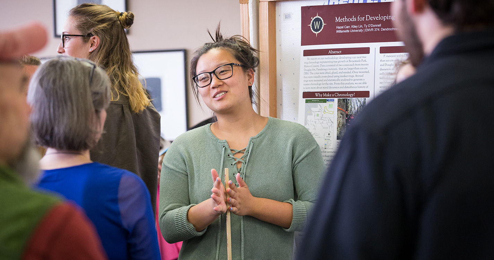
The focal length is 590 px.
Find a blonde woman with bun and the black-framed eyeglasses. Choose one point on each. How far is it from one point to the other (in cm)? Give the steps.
Blonde woman with bun: at (125, 88), depth ≈ 163.9 cm
Black-framed eyeglasses: at (217, 72), depth ≈ 161.0 cm
Gap in the image plane ≈ 26.0 cm
Depth gap = 163.9 - 161.0 = 2.9 cm
Straight-line distance = √(gap in the image plane² + depth gap²) = √(26.0² + 2.9²) = 26.2 cm
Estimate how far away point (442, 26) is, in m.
0.91
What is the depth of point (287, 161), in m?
1.56
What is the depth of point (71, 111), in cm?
112.7
